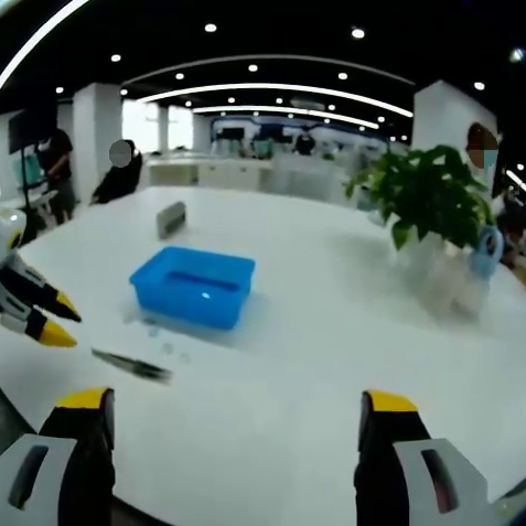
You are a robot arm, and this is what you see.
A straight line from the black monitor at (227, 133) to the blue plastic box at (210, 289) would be 204.9 inches long.
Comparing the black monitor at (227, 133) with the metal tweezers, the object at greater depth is the black monitor.
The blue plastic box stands 2.1 inches high.
